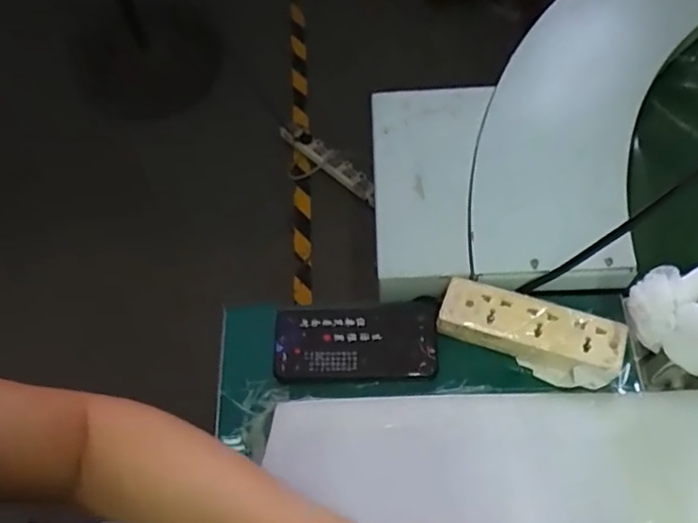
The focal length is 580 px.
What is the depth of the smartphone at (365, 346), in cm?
56.2
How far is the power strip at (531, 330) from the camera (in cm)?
54.6
